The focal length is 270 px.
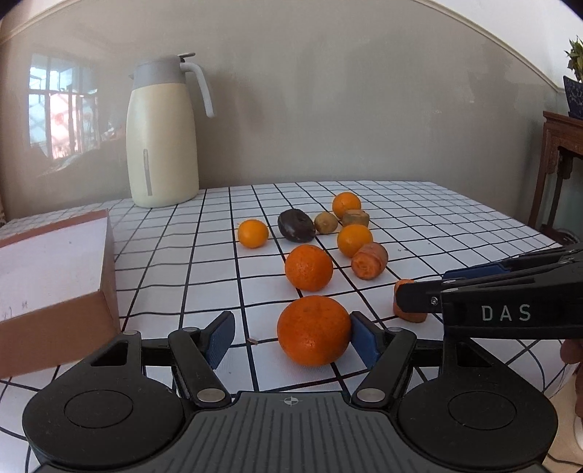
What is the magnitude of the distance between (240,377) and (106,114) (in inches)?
23.96

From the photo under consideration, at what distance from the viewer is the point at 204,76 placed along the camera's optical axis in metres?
0.37

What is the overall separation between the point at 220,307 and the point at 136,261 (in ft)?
0.44

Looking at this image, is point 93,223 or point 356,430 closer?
point 356,430

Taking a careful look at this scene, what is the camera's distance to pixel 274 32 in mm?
452

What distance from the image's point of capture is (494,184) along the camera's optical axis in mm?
757

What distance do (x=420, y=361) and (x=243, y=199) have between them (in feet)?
1.38

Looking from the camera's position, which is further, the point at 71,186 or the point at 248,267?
the point at 71,186

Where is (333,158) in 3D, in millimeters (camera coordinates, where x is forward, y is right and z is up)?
(606, 97, 216)

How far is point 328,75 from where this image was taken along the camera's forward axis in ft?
1.71

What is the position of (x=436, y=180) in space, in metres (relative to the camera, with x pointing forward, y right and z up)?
(0.693, 0.420, 0.205)

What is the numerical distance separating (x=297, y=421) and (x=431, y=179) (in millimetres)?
787

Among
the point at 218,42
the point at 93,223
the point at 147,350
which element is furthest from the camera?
the point at 218,42

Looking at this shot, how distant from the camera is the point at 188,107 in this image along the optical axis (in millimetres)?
406

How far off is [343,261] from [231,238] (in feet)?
0.44

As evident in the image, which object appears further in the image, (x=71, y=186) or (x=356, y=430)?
(x=71, y=186)

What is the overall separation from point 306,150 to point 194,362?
57.6 cm

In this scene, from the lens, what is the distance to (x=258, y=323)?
0.19 m

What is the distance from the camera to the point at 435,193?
55.2cm

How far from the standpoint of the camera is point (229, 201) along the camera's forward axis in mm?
457

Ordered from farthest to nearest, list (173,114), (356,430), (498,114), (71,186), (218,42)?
(498,114), (71,186), (218,42), (173,114), (356,430)

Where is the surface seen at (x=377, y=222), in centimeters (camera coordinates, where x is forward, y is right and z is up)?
(37.0, 12.1, 4.1)

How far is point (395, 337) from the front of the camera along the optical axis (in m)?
0.09
